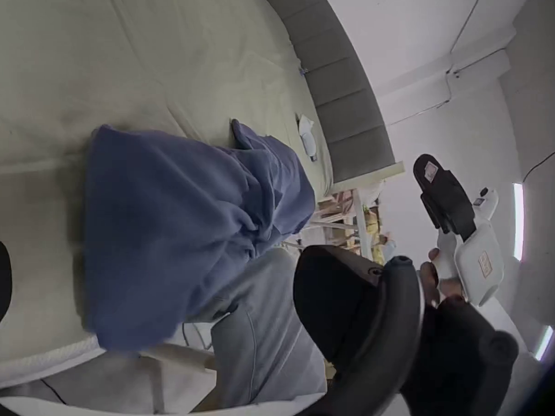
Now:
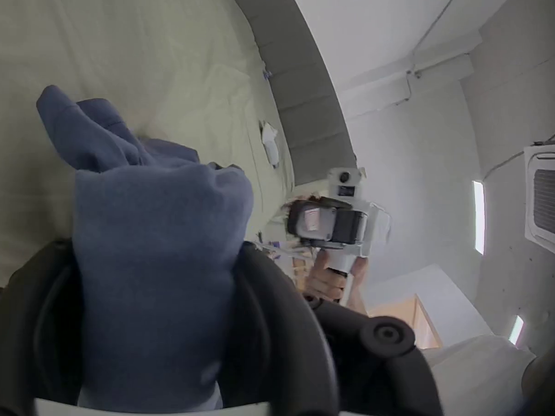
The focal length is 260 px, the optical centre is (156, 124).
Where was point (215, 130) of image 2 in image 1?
[249, 106]
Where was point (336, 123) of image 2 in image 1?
[373, 118]
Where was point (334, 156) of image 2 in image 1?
[372, 151]
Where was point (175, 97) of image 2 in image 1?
[209, 67]
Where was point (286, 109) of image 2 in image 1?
[323, 105]
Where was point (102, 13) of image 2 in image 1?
out of view
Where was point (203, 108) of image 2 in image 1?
[236, 84]
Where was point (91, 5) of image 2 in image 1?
out of view
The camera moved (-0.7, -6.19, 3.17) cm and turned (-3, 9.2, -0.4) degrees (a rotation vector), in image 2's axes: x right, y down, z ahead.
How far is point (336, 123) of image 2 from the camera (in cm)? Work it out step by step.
Match in image 1: (373, 118)
Lens distortion: too large to triangulate
Estimated depth ~ 89.4 cm
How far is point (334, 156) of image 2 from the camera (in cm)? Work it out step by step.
Match in image 1: (372, 151)
Lens distortion: too large to triangulate
Estimated depth ~ 88.3 cm
